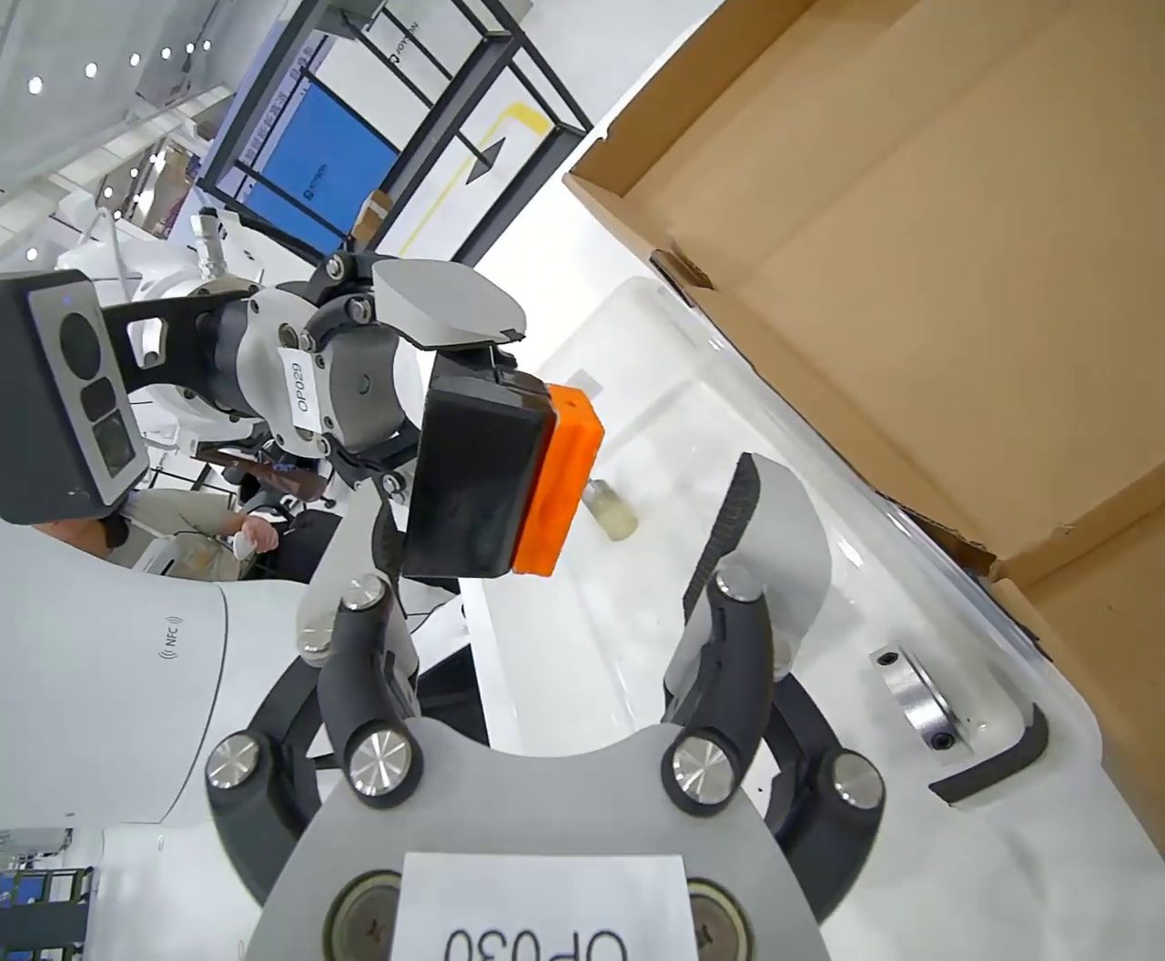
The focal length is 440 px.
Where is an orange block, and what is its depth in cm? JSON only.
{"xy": [560, 474], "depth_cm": 12.6}
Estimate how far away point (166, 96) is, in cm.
361.6
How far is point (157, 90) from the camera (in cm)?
355.4
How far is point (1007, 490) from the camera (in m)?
0.150
